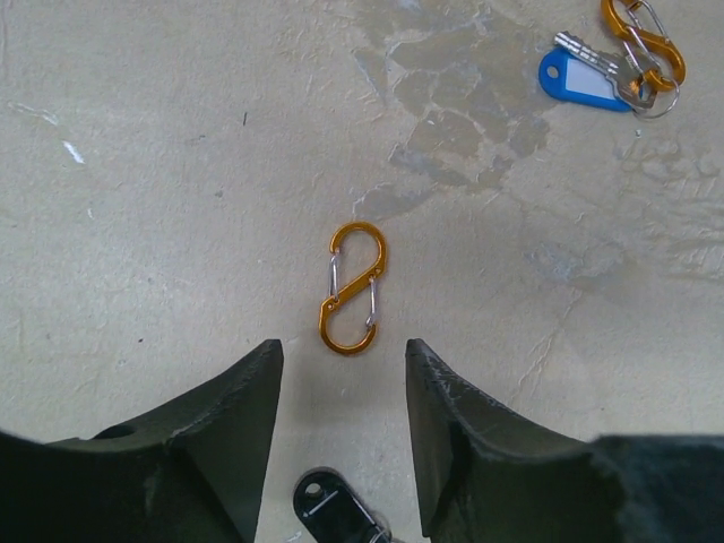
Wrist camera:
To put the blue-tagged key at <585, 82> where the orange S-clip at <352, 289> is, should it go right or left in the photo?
left
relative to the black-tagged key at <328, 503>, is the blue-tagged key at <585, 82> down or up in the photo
up
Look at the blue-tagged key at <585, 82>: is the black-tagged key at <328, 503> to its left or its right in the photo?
left
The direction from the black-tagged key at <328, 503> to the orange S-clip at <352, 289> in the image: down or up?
up
